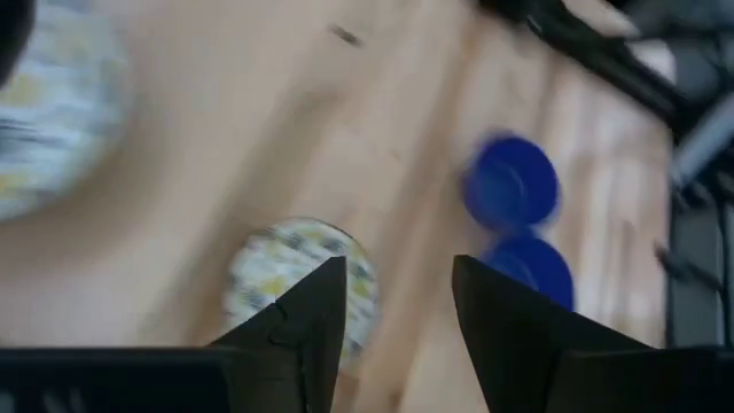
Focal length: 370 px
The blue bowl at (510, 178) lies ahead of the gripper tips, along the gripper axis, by 36.3 centimetres.
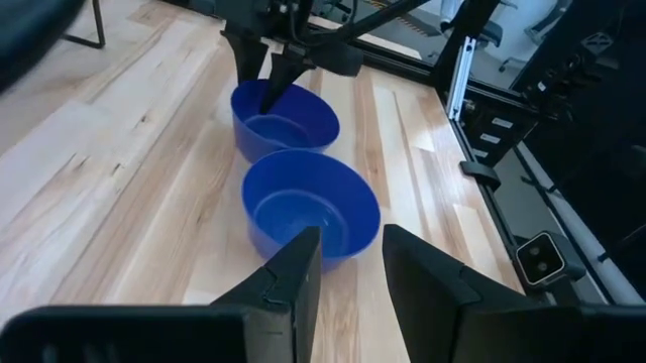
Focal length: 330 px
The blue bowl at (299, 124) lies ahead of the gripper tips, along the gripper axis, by 31.5 centimetres.
